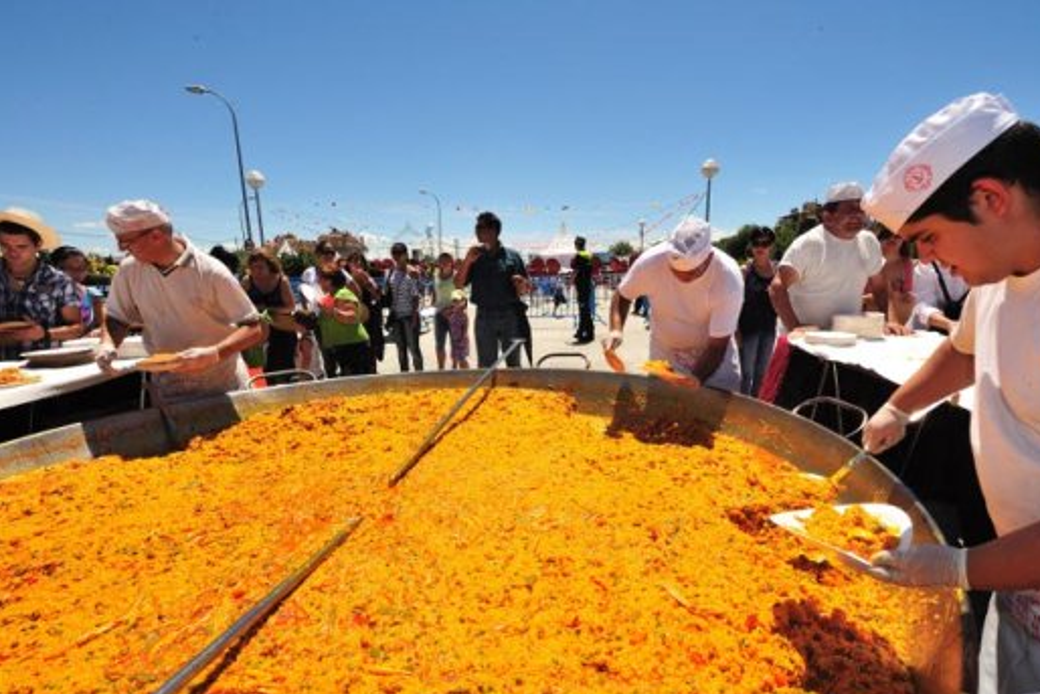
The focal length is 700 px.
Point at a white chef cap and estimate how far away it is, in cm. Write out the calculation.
Position in the image: (935, 154)
Edge pixels: (869, 213), (1004, 98)
Span in pixels = √((1004 − 869)² + (213 − 98)²) = 177 px
Real span ≈ 27.5 cm
Depth = focal length × real span ÷ span in pixels = 700 × 27.5 ÷ 177 = 108.8 cm
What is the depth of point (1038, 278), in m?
1.068
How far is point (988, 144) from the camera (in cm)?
105.1
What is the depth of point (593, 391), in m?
2.558
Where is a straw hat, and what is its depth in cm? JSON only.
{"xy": [23, 221], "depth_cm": 275.8}
